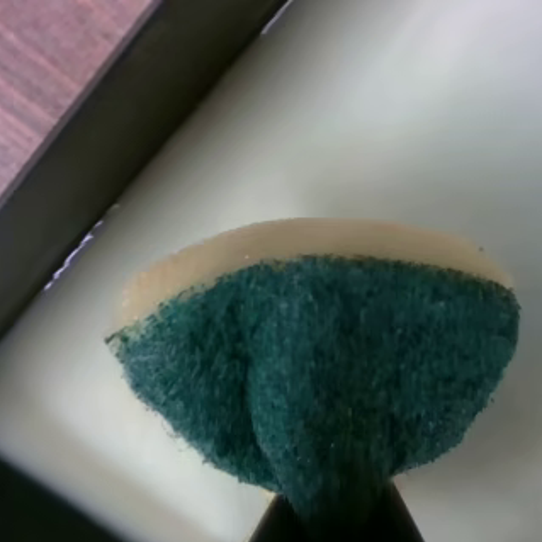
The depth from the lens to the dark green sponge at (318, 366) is 7.7 cm.
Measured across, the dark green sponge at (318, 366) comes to 4.2 cm.
